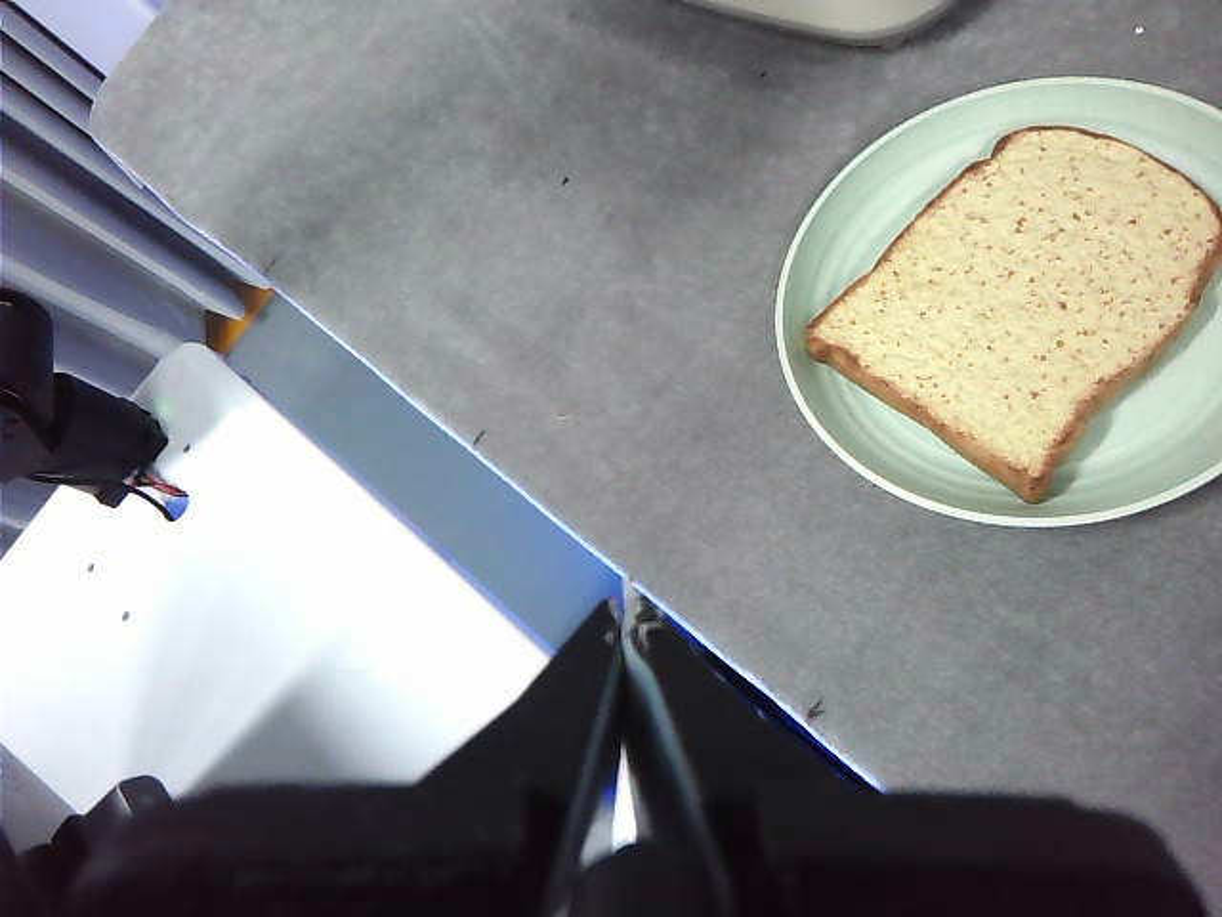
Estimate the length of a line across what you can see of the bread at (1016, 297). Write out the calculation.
True size ≈ 14.1 cm
Edge pixels: (919, 420), (1136, 149)
Size in the image = √((1136 - 919)² + (420 - 149)²) = 347 px
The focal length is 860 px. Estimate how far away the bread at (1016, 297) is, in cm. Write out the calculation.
Distance from the camera = focal length · true size / size in the image = 860 · 14.1 / 347 = 34.9 cm
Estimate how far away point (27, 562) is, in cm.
55.0
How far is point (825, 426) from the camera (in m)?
0.36
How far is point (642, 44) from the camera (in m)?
0.50
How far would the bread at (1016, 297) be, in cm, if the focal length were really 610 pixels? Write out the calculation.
Distance from the camera = focal length · true size / size in the image = 610 · 14.1 / 347 = 24.8 cm
